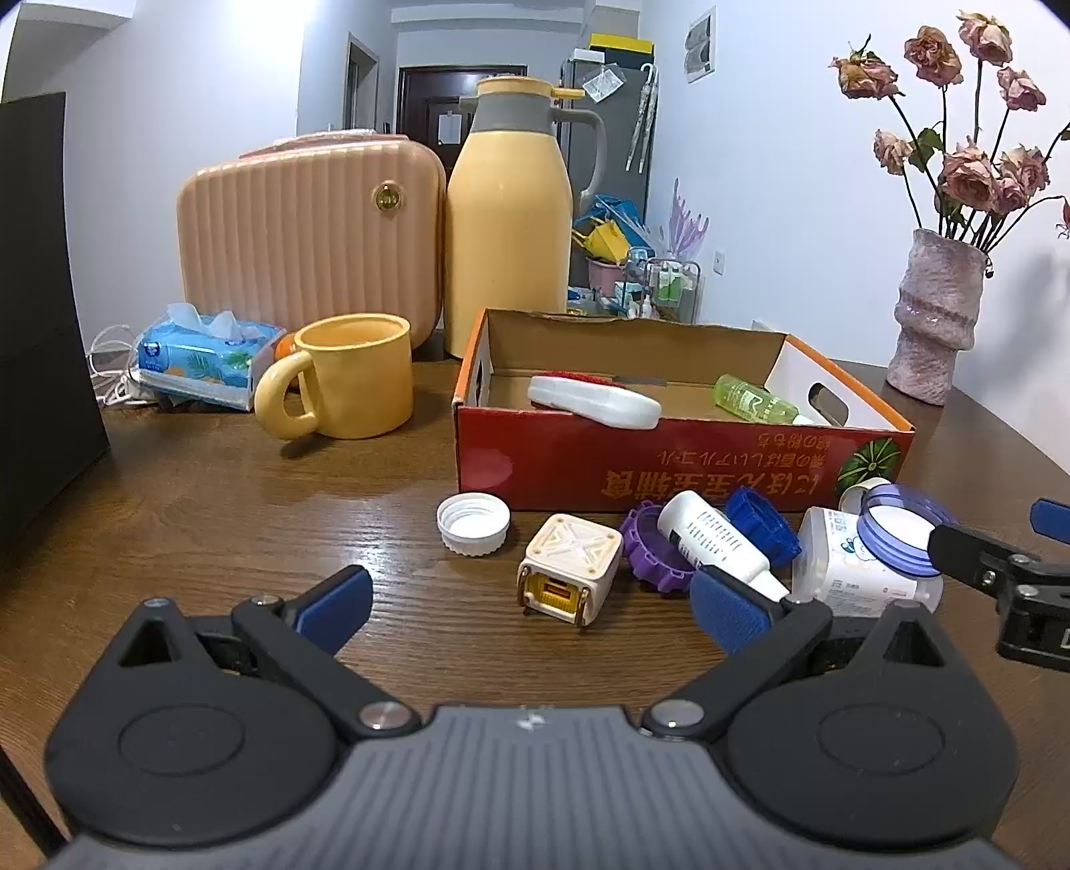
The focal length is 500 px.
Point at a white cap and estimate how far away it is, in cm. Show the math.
Pixel: (473, 520)
Edge pixels: (438, 524), (508, 524)
Span in pixels = 508 − 438 = 70 px
Real span ≈ 4.1 cm
Depth = focal length × real span ÷ span in pixels = 500 × 4.1 ÷ 70 = 29.3 cm
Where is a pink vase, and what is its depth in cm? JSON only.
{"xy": [937, 306], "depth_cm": 49.0}
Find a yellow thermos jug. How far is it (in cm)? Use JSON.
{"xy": [510, 195], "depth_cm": 45.3}
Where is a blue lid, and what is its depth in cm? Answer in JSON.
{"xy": [748, 512], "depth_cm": 26.1}
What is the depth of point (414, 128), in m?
3.86
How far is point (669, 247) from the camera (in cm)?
235.9
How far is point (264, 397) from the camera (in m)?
0.32
